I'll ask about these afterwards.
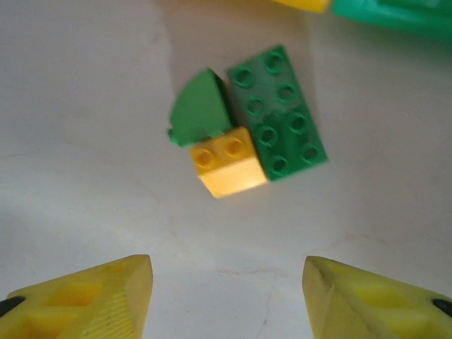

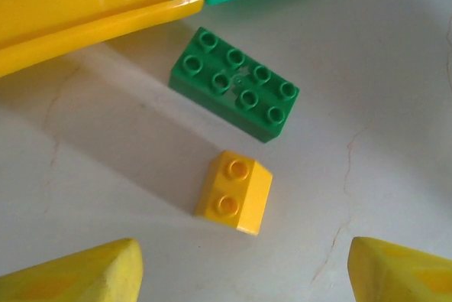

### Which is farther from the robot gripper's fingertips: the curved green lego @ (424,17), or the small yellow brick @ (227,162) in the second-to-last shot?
The curved green lego.

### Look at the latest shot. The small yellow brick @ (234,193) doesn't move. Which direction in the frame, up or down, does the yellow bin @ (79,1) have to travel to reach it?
Down.

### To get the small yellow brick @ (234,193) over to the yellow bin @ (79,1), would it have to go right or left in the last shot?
Left.

